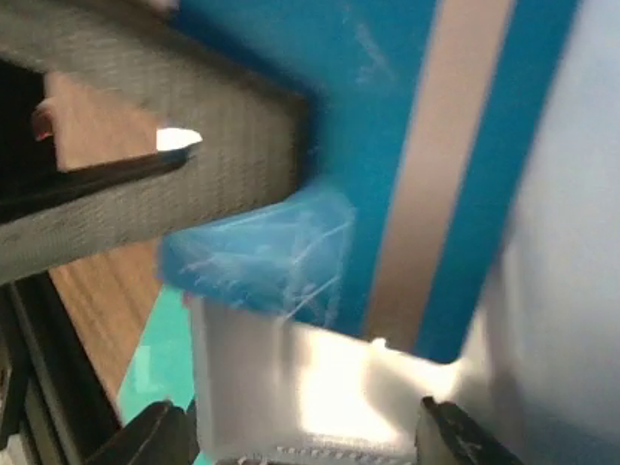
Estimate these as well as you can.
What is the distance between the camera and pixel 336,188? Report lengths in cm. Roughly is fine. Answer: 9
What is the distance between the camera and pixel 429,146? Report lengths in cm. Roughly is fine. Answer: 8
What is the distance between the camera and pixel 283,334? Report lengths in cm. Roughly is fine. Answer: 13
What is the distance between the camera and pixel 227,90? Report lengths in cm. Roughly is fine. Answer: 8
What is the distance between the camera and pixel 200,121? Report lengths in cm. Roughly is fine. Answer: 8
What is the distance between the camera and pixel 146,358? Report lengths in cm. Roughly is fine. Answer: 19
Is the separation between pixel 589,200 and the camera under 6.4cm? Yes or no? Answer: No.
